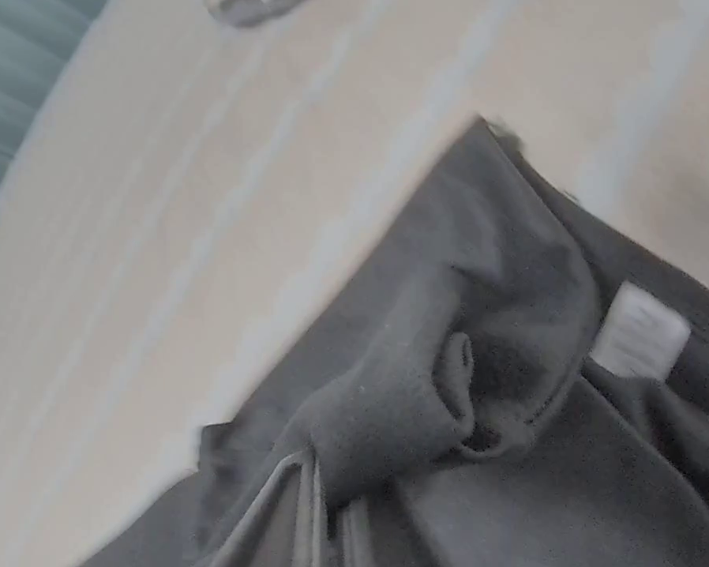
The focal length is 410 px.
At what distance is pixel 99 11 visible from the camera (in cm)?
103.2

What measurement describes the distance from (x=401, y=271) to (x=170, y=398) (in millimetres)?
156

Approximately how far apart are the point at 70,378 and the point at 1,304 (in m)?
0.438

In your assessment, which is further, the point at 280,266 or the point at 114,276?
the point at 114,276

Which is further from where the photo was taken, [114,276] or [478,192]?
[114,276]

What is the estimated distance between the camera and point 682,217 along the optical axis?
0.346ft

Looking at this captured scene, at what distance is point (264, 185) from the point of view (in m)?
0.214

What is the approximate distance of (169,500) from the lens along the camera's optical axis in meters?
0.188

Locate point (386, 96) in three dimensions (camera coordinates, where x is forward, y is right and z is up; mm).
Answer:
(181, 16, 87)

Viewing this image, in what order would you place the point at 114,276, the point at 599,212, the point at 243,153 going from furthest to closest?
the point at 114,276, the point at 243,153, the point at 599,212

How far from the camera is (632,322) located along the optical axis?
0.351 ft

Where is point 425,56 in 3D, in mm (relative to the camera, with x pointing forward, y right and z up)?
(173, 35, 105)

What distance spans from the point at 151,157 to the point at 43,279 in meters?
0.259

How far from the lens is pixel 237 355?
194mm

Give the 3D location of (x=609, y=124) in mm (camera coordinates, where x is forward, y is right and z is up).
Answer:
(123, 89, 52)

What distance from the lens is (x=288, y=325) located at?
0.590 feet

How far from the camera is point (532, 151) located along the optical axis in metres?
0.137

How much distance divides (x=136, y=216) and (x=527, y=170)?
0.286m

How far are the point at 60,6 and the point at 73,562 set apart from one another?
1.515m

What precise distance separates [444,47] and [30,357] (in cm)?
51.0

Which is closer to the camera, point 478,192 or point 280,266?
point 478,192

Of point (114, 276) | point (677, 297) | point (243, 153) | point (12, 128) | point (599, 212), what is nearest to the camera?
point (677, 297)

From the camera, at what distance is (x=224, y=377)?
0.640 feet
